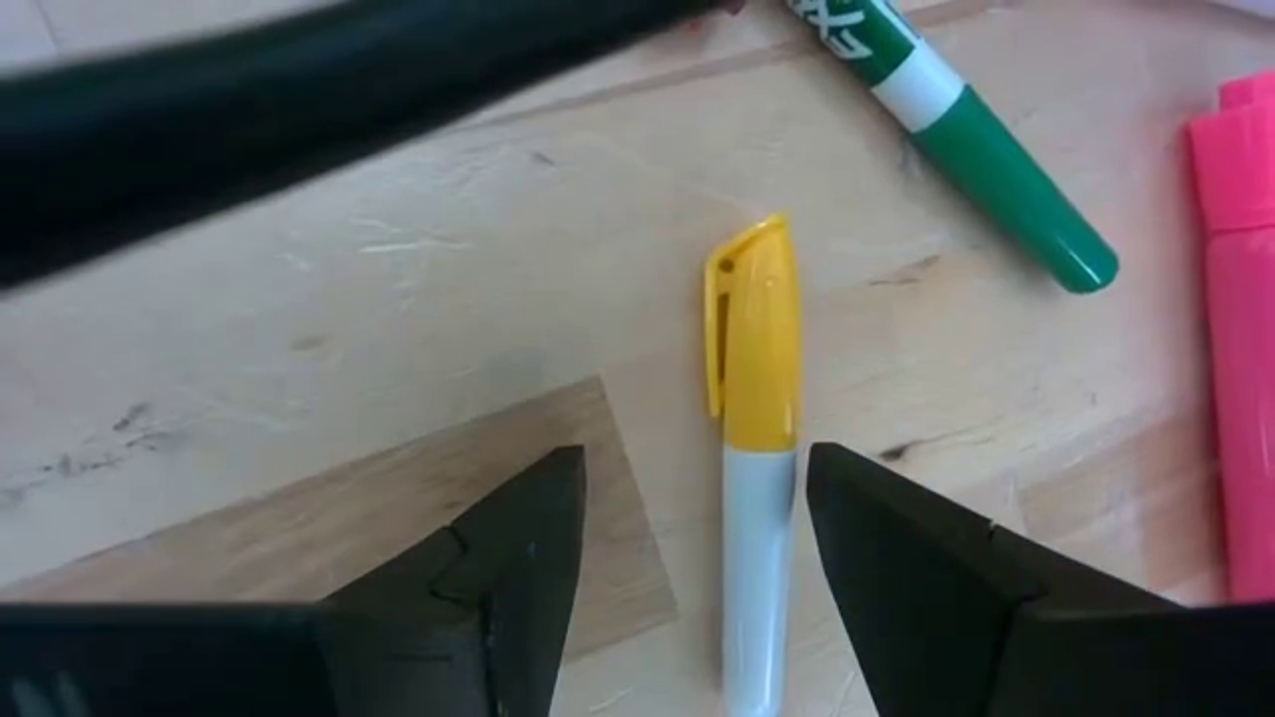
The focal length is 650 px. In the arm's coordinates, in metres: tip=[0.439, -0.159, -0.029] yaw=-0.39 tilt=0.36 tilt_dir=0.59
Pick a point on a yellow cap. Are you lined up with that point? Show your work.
Yellow cap: at (754, 399)
Going straight down, the gripper lands at: (701, 477)
Error right in the image ≈ -0.001 m
Error up in the image ≈ 0.017 m
Image right, in the arm's axes = (cos(yaw), sin(yaw)) = (cos(-0.39), sin(-0.39)) = (0.925, -0.380)
Image up, in the arm's axes = (-sin(yaw), cos(yaw)) = (0.380, 0.925)
Move = error right · image right + error up · image up = -0.001 · (0.925, -0.380) + 0.017 · (0.380, 0.925) = (0.006, 0.016) m
Goal = tip + move = (0.439, -0.159) + (0.006, 0.016) = (0.445, -0.143) m
Distance to move = √(0.006² + 0.016²) = 0.017 m
Lined up (within 0.02 m)? 0.017 < 0.02, so yes
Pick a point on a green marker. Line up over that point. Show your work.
Green marker: at (989, 148)
Going straight down, the gripper lands at: (701, 477)
Error right in the image ≈ 0.031 m
Error up in the image ≈ 0.050 m
Image right, in the arm's axes = (cos(yaw), sin(yaw)) = (cos(-0.39), sin(-0.39)) = (0.925, -0.380)
Image up, in the arm's axes = (-sin(yaw), cos(yaw)) = (0.380, 0.925)
Move = error right · image right + error up · image up = 0.031 · (0.925, -0.380) + 0.050 · (0.380, 0.925) = (0.048, 0.034) m
Goal = tip + move = (0.439, -0.159) + (0.048, 0.034) = (0.487, -0.125) m
Distance to move = √(0.048² + 0.034²) = 0.059 m
Lined up before the move (within 0.02 m)? 0.059 ≥ 0.02, so no
